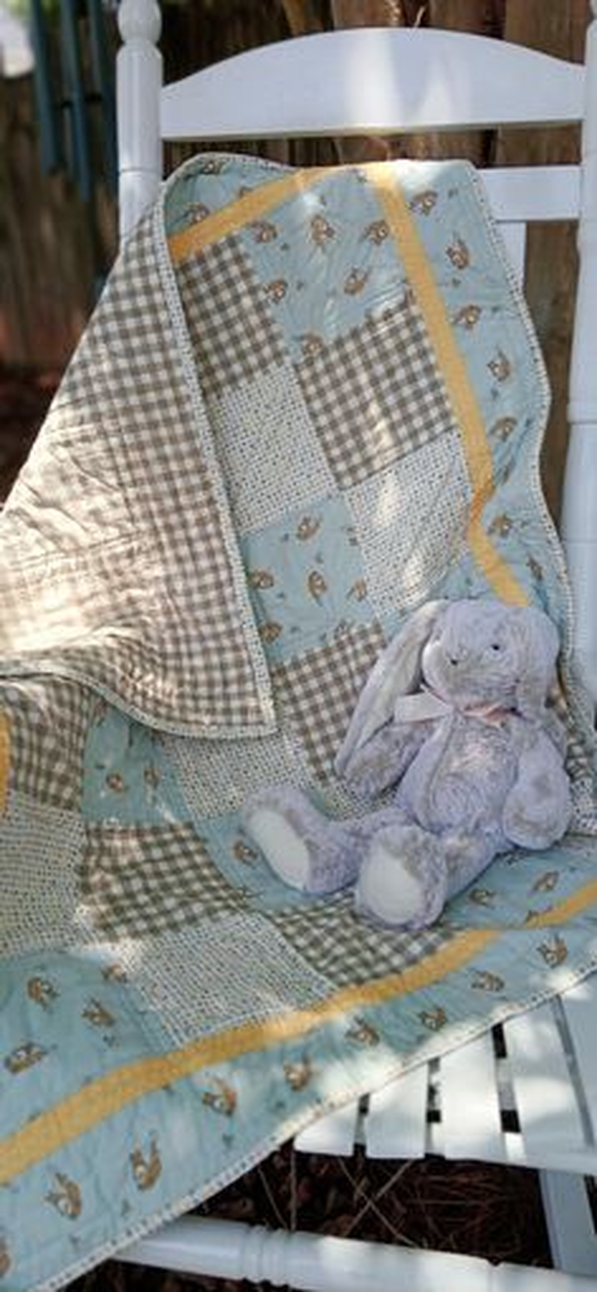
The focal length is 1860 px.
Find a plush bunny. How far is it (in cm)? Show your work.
Pixel: (433, 767)
Endpoints: (335, 891), (547, 620)
Span in the image = √((547 - 335)² + (891 - 620)²) = 344 px
True span ≈ 24.0 cm
Distance from the camera = focal length × true span / span in the image = 1860 × 24.0 / 344 = 129.8 cm
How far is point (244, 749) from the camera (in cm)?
139.7
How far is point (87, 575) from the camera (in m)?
1.399
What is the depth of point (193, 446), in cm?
139.6
